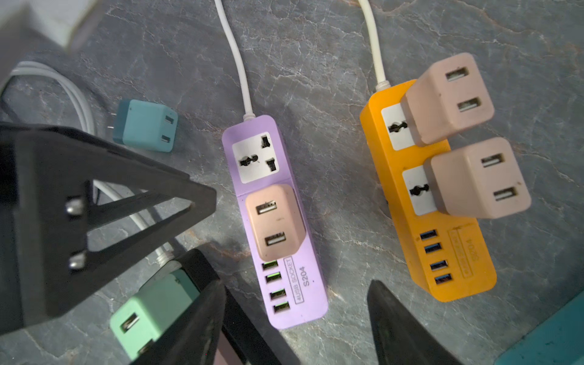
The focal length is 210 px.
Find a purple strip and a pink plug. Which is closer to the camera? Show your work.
Purple strip: pixel (317, 303), depth ≈ 15.9 cm
Pink plug: pixel (275, 227), depth ≈ 12.1 cm
Depths: 12.1 < 15.9
Closer: pink plug
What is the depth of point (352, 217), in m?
0.192
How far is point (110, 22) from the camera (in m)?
0.235
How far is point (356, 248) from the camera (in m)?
0.189
